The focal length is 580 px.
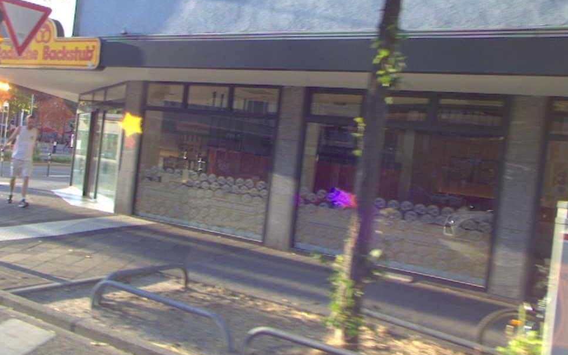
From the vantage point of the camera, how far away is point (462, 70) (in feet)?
23.4

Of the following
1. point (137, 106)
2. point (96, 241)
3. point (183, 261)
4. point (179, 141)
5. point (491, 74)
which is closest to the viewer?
point (491, 74)

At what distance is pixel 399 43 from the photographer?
4.86 meters

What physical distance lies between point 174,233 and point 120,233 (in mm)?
1037

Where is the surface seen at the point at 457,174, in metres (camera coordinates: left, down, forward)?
(-5.36, -0.10, 19.09)

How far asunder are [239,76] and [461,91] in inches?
130

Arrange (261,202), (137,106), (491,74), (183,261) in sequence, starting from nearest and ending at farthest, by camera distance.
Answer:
(491,74) → (183,261) → (261,202) → (137,106)

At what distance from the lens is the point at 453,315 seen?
7.14 meters

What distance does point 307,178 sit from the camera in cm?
1028

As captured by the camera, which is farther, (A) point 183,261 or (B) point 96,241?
(B) point 96,241

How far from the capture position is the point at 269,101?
622 inches

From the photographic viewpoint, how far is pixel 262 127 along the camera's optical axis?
52.4 feet

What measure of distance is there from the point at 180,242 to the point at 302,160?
95.9 inches

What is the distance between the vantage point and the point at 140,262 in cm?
769

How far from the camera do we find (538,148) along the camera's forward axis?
837 cm

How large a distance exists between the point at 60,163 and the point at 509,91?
1326 inches

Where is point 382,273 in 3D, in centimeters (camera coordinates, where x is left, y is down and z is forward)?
(-78, 75, 487)

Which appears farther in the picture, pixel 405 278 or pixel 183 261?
pixel 405 278

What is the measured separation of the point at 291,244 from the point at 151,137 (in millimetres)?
3950

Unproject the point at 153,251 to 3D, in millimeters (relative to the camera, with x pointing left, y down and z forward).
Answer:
(1981, 1069, 8588)

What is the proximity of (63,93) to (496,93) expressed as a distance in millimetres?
12649

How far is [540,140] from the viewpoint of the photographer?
8365 millimetres

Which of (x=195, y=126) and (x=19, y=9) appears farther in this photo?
(x=195, y=126)
